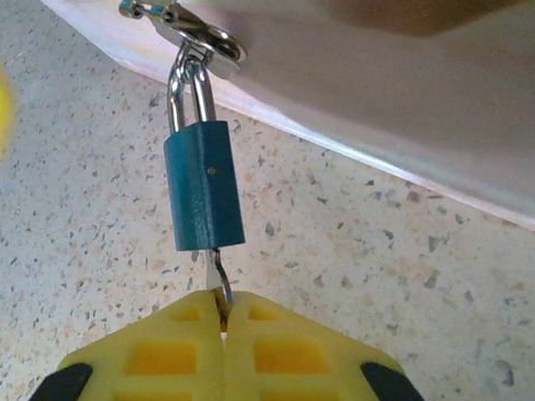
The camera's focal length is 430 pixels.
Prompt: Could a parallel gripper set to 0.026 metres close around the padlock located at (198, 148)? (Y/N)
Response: Y

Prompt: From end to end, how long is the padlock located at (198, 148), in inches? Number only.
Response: 1.6

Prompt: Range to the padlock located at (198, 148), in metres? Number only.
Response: 0.083

